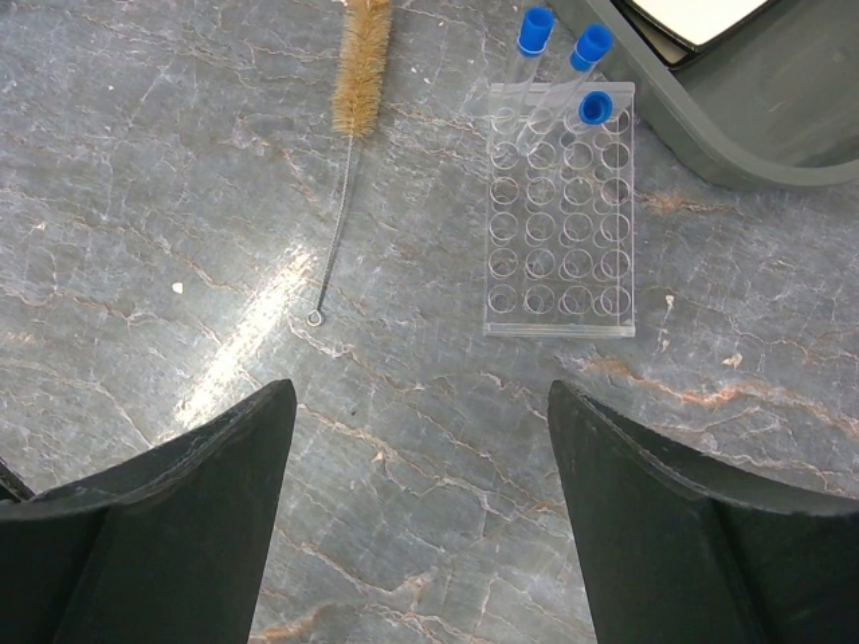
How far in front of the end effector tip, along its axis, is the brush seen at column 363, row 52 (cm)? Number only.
23.1

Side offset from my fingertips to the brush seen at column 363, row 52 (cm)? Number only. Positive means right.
-3.3

